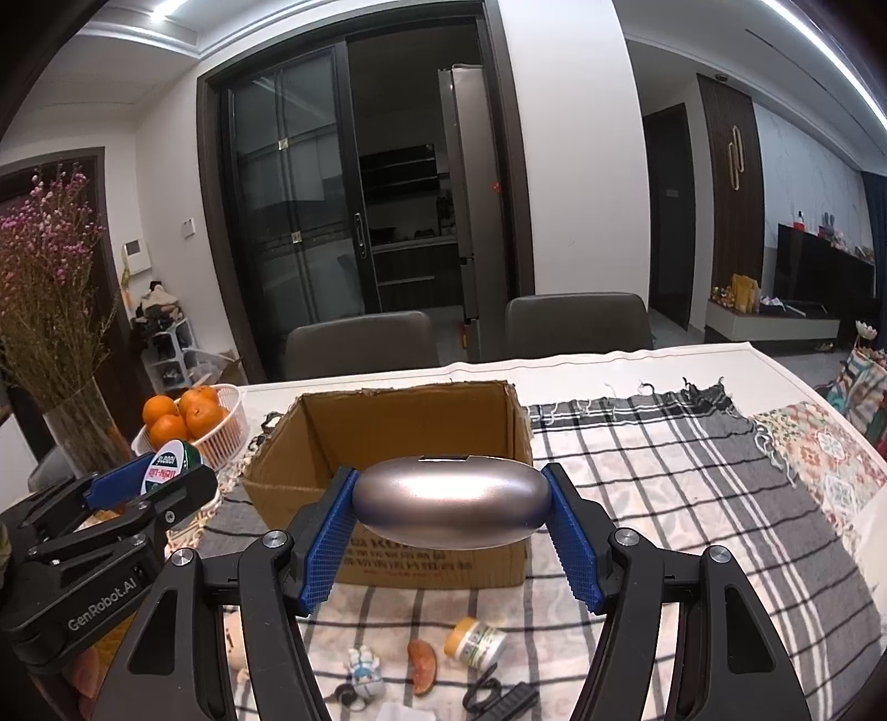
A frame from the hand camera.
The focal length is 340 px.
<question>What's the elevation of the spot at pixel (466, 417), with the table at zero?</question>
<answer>approx. 0.113m</answer>
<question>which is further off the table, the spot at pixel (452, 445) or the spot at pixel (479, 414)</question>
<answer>the spot at pixel (479, 414)</answer>
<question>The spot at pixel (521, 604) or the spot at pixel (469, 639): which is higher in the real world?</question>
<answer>the spot at pixel (469, 639)</answer>
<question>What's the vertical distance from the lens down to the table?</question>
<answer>approx. 0.314m</answer>
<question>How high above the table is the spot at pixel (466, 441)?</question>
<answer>approx. 0.081m</answer>
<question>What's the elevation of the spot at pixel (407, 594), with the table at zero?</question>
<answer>approx. 0.000m</answer>
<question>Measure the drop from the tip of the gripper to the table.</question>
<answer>approx. 0.222m</answer>
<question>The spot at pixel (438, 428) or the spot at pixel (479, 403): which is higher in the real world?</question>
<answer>the spot at pixel (479, 403)</answer>
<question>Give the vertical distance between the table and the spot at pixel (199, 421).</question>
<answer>approx. 0.099m</answer>
